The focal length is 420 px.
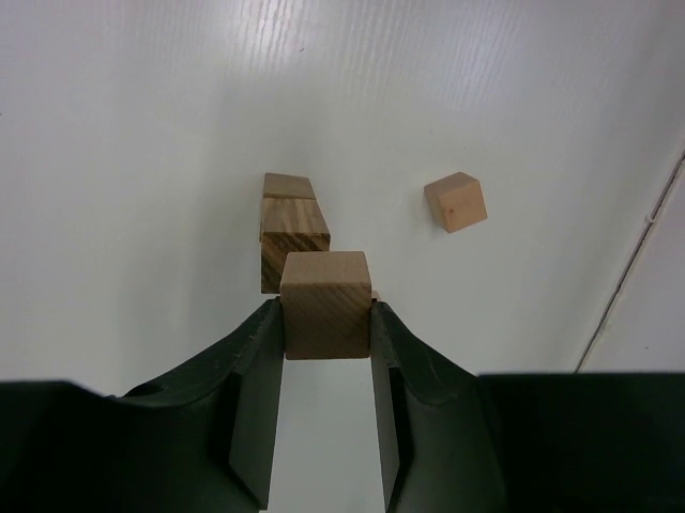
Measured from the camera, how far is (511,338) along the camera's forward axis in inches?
14.65

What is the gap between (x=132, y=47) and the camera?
24.3 centimetres

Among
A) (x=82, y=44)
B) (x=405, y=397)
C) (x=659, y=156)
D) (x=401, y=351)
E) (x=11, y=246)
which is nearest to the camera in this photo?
(x=405, y=397)

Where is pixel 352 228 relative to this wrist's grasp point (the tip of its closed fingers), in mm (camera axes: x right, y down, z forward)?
(11, -40, 159)

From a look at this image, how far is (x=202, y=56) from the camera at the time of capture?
0.821 ft

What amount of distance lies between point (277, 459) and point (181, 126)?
295mm

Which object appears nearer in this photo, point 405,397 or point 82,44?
point 405,397

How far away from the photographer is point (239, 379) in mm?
84

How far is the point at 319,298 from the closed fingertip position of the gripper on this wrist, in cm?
1.0

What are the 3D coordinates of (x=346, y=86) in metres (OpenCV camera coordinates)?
(0.000, -0.111, 0.270)

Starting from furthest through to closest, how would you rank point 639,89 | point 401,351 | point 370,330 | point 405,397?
1. point 639,89
2. point 370,330
3. point 401,351
4. point 405,397

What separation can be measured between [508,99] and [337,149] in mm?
125

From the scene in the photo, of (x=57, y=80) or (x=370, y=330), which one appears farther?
(x=57, y=80)

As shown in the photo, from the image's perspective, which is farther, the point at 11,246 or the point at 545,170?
the point at 545,170

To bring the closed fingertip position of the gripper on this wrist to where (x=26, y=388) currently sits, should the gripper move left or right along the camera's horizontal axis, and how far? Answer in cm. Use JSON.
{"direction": "left", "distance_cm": 2.0}

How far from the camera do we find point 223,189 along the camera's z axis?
282 mm

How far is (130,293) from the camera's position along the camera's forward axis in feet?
0.98

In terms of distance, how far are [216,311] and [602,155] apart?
31.7 centimetres

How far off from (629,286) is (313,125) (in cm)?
30.7

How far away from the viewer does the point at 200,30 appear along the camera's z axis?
0.24 meters

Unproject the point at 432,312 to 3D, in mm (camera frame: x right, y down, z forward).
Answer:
(72, 46, 348)

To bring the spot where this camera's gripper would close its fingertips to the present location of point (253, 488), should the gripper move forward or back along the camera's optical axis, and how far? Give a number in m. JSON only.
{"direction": "back", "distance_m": 0.053}

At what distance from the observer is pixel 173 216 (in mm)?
284

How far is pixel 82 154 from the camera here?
260mm

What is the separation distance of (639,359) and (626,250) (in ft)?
0.40

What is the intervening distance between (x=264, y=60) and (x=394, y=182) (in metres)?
0.12

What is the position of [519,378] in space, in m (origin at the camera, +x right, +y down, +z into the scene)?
(0.014, 0.010, 0.034)
